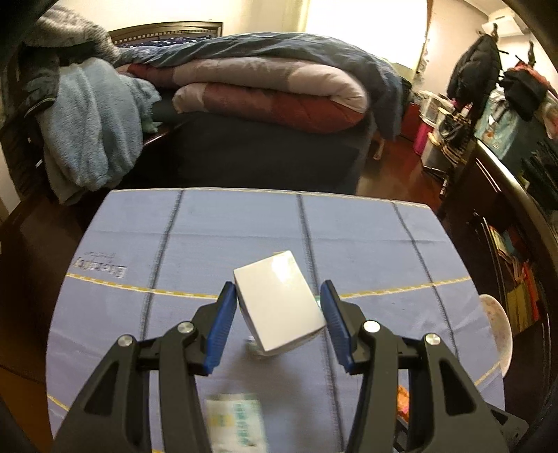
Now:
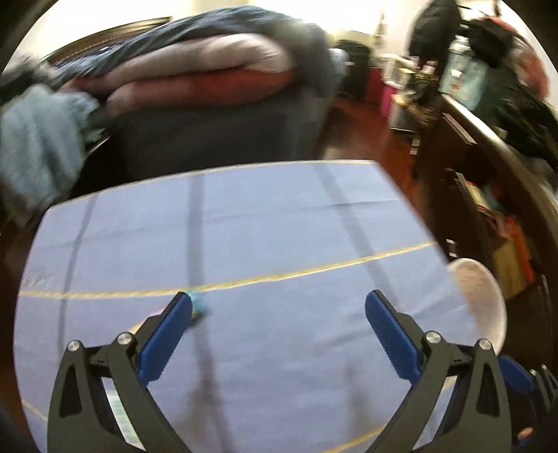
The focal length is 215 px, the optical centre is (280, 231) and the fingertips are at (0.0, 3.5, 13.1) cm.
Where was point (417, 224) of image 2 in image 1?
[462, 263]
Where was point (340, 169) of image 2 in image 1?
[409, 211]
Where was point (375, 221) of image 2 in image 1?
[433, 256]
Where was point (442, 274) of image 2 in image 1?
[476, 302]
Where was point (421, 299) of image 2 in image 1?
[463, 318]
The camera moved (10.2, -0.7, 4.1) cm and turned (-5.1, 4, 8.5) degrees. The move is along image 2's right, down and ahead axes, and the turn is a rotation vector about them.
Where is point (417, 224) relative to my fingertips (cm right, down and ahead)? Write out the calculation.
In image 1: (462, 263)
Lens distortion: too large to triangulate
Estimated depth: about 24.0 cm
Right of the camera: about 18.1 cm
Down from the camera: about -0.8 cm
From the fingertips = (right, down, depth) - fingertips = (18.1, -0.8, 24.0) - (0.0, 3.5, 13.1) = (18.1, -4.3, 10.9) cm
Between the fingers? no
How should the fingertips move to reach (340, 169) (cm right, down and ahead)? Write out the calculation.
In image 1: (409, 211)
Lens distortion: too large to triangulate
Estimated depth: about 28.9 cm
Right of the camera: about 8.7 cm
Down from the camera: about -8.8 cm
From the fingertips = (right, down, depth) - fingertips = (8.7, -8.8, 28.9) - (0.0, 3.5, 13.1) = (8.7, -12.3, 15.8) cm
Between the fingers? no
